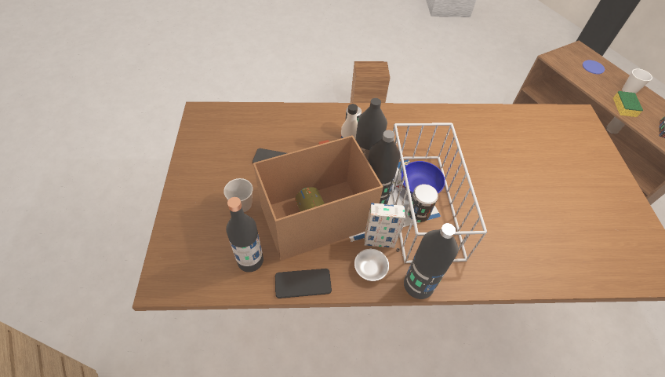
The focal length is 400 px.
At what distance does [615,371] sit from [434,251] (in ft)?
5.384

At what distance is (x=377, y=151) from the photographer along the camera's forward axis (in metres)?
1.094

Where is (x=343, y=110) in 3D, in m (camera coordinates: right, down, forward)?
(0.044, -0.302, 1.559)

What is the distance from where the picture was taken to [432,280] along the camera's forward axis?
1022 mm

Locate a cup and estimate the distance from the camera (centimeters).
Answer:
(240, 192), 128.4 centimeters

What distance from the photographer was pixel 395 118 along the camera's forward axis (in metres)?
1.543

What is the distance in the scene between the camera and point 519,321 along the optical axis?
2032mm

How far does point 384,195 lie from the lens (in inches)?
48.15

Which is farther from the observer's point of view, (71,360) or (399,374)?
(399,374)

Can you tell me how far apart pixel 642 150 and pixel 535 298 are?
3.602 feet

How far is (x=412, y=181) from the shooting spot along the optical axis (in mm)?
1364

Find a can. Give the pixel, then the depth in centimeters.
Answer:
(423, 202), 118.7 centimeters

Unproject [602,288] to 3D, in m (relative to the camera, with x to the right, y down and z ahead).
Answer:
(0.782, 0.290, 1.166)

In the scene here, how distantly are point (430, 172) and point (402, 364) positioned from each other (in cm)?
102.0

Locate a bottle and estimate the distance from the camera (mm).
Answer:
[244, 237], 1000 mm

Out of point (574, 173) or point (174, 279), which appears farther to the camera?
point (574, 173)

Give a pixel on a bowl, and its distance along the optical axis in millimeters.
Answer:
(372,265), 1176 millimeters

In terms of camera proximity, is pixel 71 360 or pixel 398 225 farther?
pixel 71 360

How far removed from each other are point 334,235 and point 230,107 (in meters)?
0.699

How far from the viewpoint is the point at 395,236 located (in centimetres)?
115.7

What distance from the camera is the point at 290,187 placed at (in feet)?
4.108
